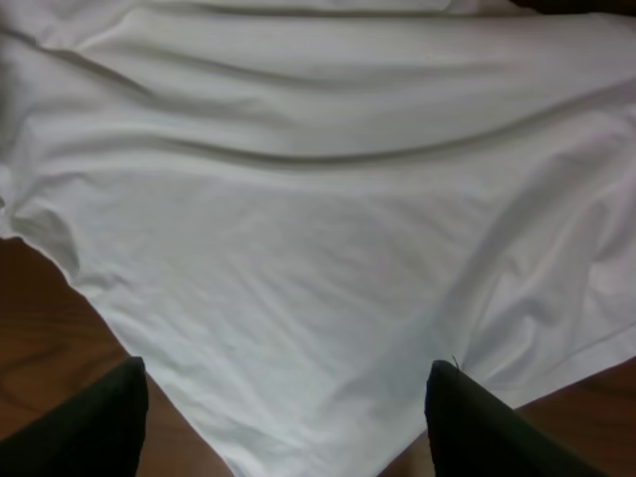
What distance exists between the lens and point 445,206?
314 mm

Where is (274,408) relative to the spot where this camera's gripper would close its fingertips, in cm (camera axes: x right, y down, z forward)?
(-2.9, 10.7, 25.9)

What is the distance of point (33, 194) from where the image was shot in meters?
0.377

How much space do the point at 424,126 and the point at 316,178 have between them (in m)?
0.086

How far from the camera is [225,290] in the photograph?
351 millimetres

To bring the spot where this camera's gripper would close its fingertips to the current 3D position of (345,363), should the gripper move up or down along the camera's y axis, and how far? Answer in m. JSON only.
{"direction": "down", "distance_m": 0.064}

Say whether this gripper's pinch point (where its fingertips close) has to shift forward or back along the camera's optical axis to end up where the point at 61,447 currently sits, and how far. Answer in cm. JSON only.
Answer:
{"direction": "back", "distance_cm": 3.7}

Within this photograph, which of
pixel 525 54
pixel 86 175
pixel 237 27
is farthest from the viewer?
pixel 86 175

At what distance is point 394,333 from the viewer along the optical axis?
330 mm

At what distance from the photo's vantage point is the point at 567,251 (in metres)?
0.302

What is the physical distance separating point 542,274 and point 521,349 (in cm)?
5.5

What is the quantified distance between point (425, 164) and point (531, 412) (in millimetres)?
193

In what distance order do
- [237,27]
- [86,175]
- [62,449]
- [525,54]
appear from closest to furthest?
[62,449], [525,54], [237,27], [86,175]

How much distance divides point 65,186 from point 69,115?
62 mm

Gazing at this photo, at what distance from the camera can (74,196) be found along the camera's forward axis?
1.209ft

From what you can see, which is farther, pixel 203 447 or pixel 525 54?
pixel 203 447

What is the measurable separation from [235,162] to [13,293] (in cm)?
26.2

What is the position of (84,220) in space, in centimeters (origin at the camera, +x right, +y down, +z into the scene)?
(-21.0, -1.6, 37.0)

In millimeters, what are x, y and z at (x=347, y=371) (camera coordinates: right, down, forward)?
(23, 104, 339)

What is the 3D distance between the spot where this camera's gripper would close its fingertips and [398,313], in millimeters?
243

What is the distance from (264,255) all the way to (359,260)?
7.6 centimetres

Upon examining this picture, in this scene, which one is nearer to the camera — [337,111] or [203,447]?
[337,111]

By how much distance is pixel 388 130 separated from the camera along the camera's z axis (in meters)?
0.315

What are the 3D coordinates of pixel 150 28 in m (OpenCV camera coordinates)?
(-0.137, -0.171, 0.339)

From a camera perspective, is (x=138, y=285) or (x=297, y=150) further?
(x=138, y=285)

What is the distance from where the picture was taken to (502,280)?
1.023 feet

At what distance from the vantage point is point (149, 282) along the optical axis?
364 mm
